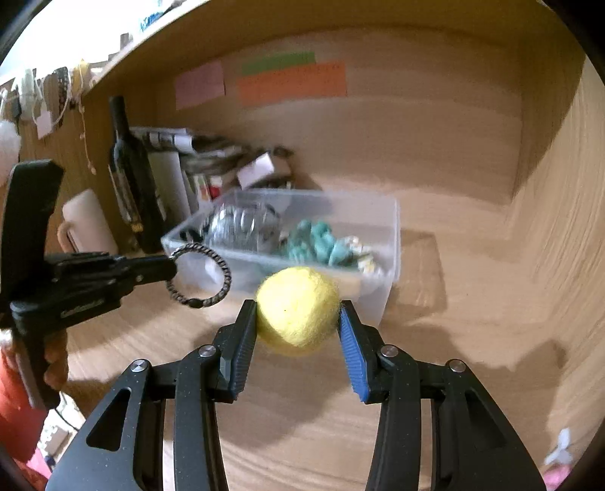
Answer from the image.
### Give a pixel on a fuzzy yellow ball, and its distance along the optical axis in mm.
(297,306), 107 mm

